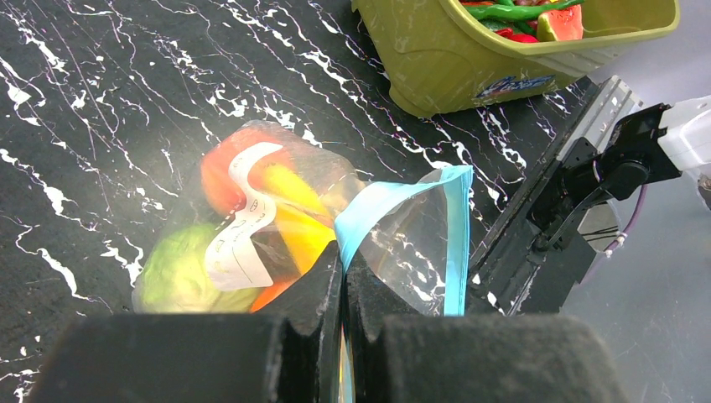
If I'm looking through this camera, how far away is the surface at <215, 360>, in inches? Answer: The camera is 1.3in from the surface at <215, 360>.
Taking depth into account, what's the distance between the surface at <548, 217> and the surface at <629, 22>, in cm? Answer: approx 30.3cm
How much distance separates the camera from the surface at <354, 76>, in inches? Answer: The camera is 18.5in from the surface at <354, 76>.
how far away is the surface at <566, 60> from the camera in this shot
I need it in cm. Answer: Estimated at 40.4cm.
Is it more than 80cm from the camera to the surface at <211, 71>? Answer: no
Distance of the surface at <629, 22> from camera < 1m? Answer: yes
